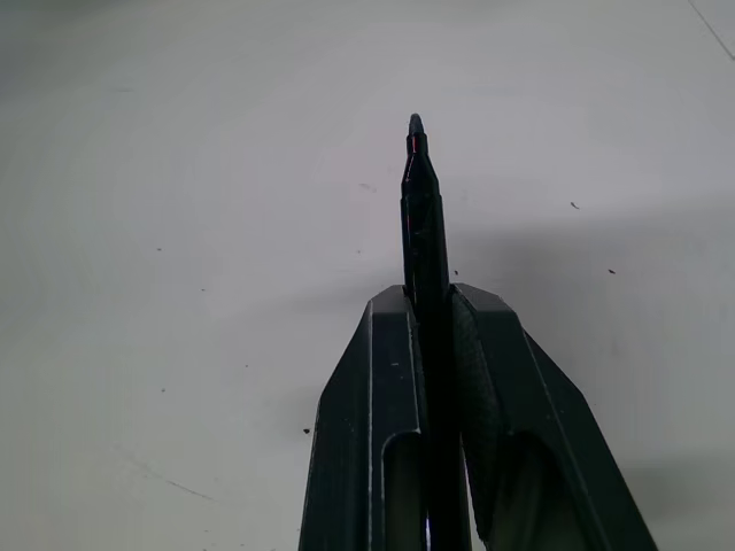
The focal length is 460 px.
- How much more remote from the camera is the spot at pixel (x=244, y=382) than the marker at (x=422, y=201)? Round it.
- 2 inches.
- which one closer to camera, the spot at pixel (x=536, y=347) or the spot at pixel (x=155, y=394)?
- The spot at pixel (x=536, y=347).
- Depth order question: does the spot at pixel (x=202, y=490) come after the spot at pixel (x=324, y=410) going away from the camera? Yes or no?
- Yes.
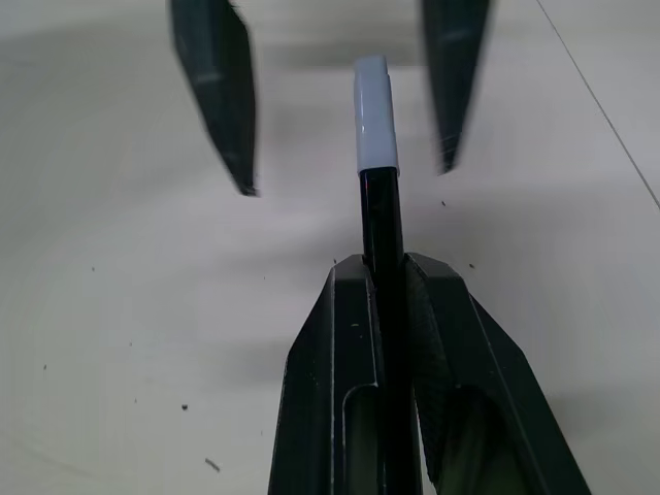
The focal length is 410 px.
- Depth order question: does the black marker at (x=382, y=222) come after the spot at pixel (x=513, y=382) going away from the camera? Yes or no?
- Yes.
